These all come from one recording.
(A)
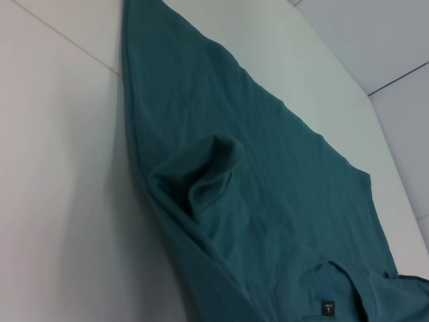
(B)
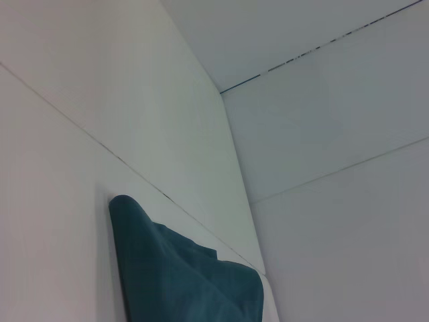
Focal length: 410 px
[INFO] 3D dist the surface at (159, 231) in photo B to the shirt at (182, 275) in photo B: 9 cm
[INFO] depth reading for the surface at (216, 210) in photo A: 33 cm
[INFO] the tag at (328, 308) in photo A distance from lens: 39 cm
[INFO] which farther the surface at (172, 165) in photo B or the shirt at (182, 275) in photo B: The surface at (172, 165) in photo B
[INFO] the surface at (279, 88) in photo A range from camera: 59 cm
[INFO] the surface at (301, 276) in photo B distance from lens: 92 cm
